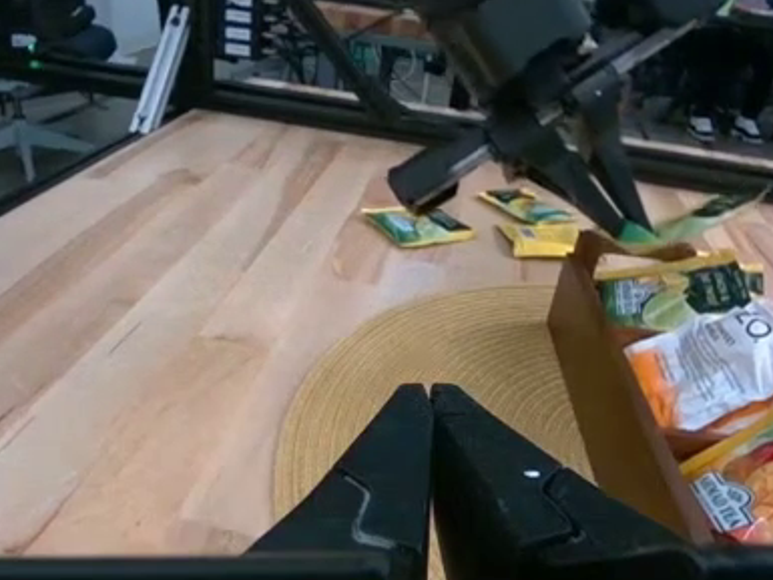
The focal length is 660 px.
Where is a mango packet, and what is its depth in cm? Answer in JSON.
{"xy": [414, 231], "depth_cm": 51.1}
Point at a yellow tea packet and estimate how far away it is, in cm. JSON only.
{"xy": [512, 201], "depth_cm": 58.8}
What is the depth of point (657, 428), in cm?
24.6
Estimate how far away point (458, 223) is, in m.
0.531
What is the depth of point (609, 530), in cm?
6.0
